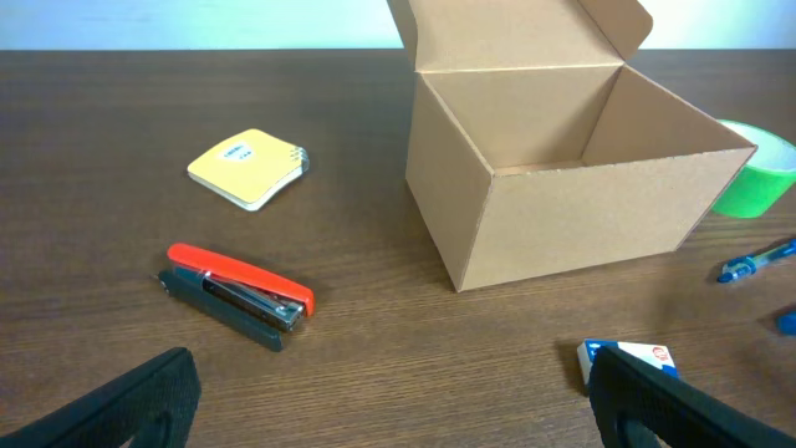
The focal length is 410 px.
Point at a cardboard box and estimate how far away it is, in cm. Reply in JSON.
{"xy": [560, 193], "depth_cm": 24.0}
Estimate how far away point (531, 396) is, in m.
0.235
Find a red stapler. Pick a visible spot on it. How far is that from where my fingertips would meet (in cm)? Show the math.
Where the fingertips would meet: at (394, 367), depth ≈ 9.5 cm
Red stapler: at (250, 298), depth ≈ 24.9 cm
Ahead = object depth - fingertip depth = 24.9 - 9.5 = 15.4 cm
Right of the fingertips ≈ -9.0 cm
Down from the fingertips ≈ 1.1 cm
Straight-line distance = √(ahead² + right² + down²) = √(15.4² + (-9.0)² + 1.1²) = 17.9 cm
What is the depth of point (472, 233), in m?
0.246
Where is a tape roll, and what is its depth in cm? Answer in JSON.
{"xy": [764, 181], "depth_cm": 33.8}
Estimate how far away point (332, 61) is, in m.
0.541
